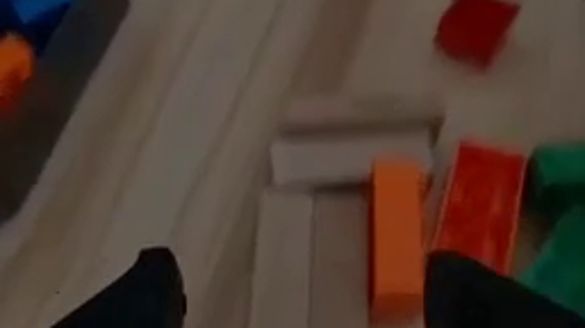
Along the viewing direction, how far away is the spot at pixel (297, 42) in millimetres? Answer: approx. 410 millimetres
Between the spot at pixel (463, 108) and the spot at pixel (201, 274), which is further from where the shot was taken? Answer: the spot at pixel (463, 108)
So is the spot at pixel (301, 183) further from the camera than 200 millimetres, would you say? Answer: yes
